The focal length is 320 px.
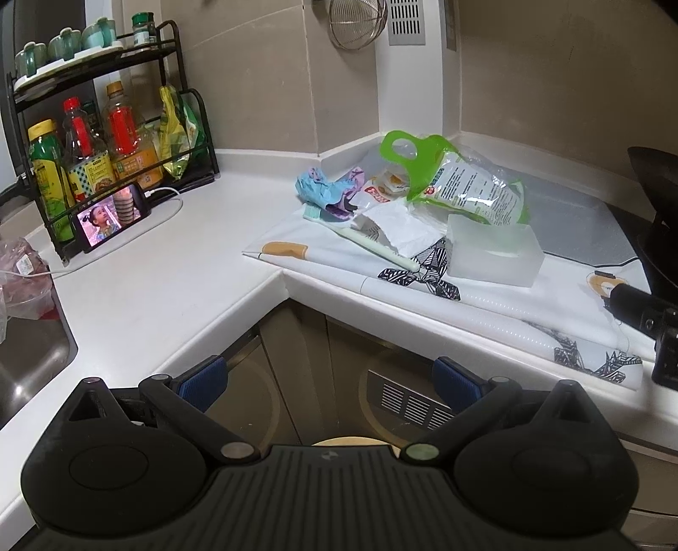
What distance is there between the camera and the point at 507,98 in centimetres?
52.6

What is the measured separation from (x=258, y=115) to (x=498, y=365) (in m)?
0.557

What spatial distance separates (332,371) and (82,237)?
19.09 inches

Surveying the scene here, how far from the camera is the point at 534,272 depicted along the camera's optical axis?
0.249 meters

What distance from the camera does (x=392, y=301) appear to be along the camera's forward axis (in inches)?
10.25

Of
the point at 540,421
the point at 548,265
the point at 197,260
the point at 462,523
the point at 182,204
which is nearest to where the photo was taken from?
the point at 462,523

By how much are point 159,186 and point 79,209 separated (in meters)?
0.178

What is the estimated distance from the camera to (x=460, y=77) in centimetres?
55.2

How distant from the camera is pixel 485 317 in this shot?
21.4 centimetres

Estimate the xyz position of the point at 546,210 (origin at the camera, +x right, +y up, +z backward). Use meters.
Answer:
(0.302, 0.112, -0.367)

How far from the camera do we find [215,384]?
0.124 metres

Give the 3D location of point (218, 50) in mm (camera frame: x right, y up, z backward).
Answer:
(-230, 479, -469)

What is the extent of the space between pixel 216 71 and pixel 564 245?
26.64 inches

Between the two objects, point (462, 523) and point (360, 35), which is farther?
point (360, 35)

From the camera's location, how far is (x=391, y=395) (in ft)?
1.202

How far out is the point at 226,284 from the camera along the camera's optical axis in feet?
1.030

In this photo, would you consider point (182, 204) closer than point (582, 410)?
No

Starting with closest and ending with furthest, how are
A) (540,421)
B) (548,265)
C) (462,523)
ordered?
(462,523) → (540,421) → (548,265)

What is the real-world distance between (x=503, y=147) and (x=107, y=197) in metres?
0.825

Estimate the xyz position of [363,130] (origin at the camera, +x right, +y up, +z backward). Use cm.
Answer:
(6.2, 32.0, -58.0)

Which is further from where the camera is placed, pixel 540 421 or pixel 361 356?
pixel 361 356

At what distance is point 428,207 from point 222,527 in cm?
34.2

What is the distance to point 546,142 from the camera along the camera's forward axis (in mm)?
529
